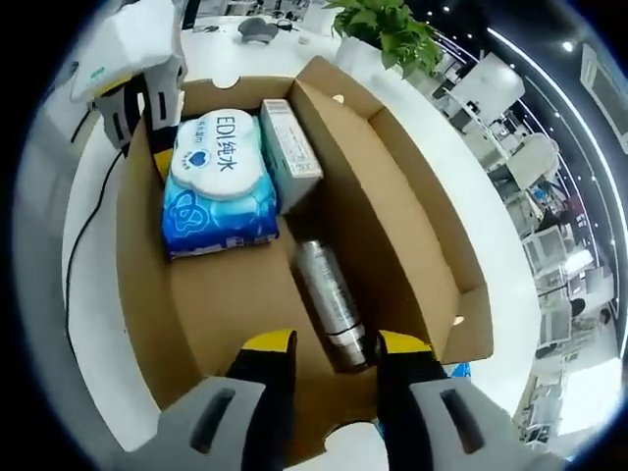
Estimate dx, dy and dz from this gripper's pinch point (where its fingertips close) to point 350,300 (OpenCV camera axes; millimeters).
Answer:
(6, -7, 33)

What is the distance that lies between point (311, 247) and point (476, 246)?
37.1 cm

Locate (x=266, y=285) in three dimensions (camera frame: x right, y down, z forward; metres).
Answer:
(-0.054, 0.038, 0.168)

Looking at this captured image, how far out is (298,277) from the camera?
0.602 feet

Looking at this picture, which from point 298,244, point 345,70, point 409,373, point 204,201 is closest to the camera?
point 409,373

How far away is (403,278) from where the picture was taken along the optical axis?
0.123m

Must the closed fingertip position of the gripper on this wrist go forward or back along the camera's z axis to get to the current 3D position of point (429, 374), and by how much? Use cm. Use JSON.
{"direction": "back", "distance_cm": 6.6}

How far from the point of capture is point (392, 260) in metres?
0.128

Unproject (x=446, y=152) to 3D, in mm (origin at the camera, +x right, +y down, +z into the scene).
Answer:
(349, -261, 506)

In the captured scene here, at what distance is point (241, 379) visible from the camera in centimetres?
6.0

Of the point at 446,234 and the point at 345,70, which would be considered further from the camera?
the point at 345,70

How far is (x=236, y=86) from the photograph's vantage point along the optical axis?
0.489 feet

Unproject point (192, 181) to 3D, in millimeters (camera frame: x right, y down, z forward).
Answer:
(-96, -42, 118)

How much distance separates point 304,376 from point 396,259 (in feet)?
0.407

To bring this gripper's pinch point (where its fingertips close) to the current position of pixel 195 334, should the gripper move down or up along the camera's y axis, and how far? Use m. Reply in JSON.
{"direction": "down", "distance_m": 0.020}

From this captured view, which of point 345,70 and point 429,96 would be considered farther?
point 429,96

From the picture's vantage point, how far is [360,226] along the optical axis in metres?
0.144

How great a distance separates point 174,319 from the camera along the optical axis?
0.122m

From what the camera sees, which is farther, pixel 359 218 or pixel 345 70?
pixel 345 70

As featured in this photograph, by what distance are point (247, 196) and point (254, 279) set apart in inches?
2.78

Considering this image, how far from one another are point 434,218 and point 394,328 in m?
0.160

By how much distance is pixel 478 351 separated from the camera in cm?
9.7

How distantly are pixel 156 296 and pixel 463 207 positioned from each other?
53.7 cm

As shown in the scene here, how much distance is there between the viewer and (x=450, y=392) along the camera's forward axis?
0.048 m

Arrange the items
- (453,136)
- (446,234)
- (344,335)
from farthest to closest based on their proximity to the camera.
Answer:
(453,136), (446,234), (344,335)

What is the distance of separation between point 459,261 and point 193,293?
28.3cm

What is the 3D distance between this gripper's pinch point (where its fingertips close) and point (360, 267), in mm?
44
